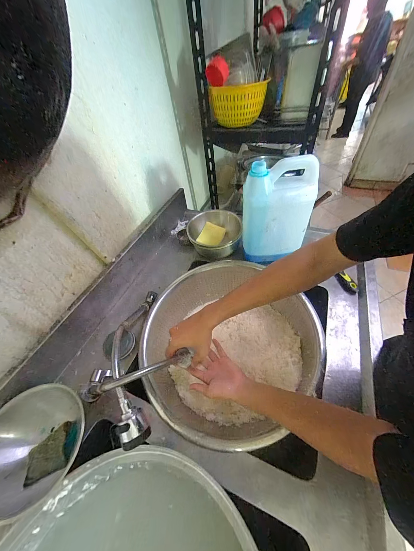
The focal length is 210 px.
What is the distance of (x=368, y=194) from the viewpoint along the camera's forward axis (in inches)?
86.95

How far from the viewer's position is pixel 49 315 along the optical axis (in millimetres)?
520

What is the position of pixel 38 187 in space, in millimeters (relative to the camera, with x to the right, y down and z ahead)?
(-331, -176, 421)

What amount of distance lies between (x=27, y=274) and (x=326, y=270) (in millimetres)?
594

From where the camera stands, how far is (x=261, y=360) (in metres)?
0.566

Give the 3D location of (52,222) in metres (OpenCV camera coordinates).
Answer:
(-0.342, -0.119, 0.474)

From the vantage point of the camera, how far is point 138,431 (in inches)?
14.03

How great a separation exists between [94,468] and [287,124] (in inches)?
41.27

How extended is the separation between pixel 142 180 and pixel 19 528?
0.828 meters

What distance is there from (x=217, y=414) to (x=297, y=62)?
41.85 inches

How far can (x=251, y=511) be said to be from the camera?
349 millimetres

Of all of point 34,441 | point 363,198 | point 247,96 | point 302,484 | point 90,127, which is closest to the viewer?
point 302,484

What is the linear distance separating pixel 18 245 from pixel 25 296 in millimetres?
114

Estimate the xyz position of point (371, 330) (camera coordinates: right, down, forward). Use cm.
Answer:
(40.6, 13.4, 49.0)

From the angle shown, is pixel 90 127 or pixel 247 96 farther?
pixel 247 96

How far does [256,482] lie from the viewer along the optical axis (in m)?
0.373

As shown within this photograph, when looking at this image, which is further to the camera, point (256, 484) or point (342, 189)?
point (342, 189)

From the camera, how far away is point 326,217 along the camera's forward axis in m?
2.203

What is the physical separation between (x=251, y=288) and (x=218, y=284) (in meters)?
0.331

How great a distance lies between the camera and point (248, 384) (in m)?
0.427

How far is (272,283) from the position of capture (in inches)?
14.68

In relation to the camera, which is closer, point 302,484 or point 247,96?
point 302,484

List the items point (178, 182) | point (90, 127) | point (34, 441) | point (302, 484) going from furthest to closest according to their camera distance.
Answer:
point (178, 182) > point (90, 127) > point (34, 441) > point (302, 484)
